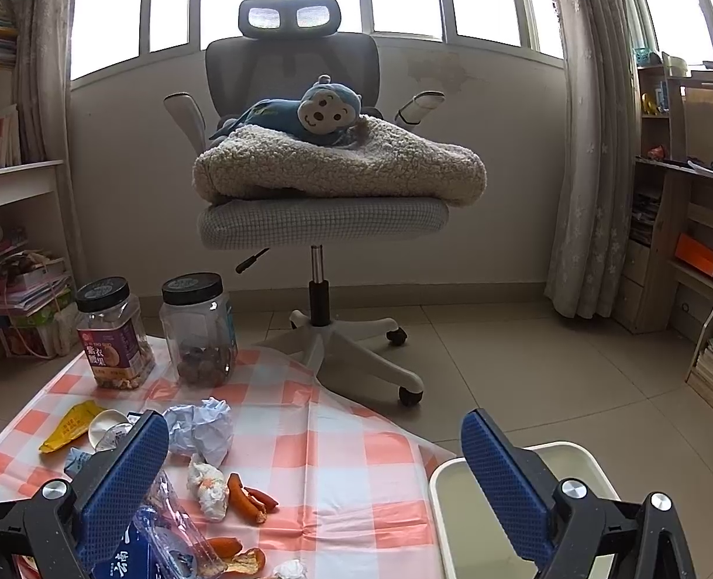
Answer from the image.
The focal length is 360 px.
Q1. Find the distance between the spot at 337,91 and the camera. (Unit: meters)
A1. 0.597 m

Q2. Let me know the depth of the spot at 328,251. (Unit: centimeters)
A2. 138.2 cm

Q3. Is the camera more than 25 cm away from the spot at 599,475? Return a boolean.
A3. true

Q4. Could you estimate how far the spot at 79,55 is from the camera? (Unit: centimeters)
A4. 96.2 cm

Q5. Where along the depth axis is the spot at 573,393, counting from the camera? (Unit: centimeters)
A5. 88.2 cm

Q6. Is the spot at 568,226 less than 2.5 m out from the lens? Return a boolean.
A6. true

